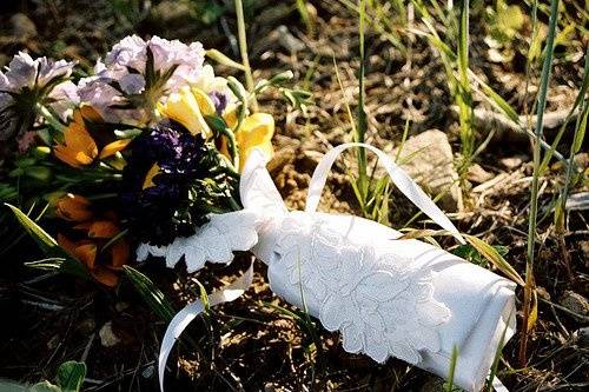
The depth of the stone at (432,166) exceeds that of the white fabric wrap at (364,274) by 0.138 meters.
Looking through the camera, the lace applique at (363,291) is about 0.689 meters away.
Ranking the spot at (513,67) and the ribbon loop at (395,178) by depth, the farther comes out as the spot at (513,67).
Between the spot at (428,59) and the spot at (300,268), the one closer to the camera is the spot at (300,268).
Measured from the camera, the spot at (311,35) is 0.968 meters away.
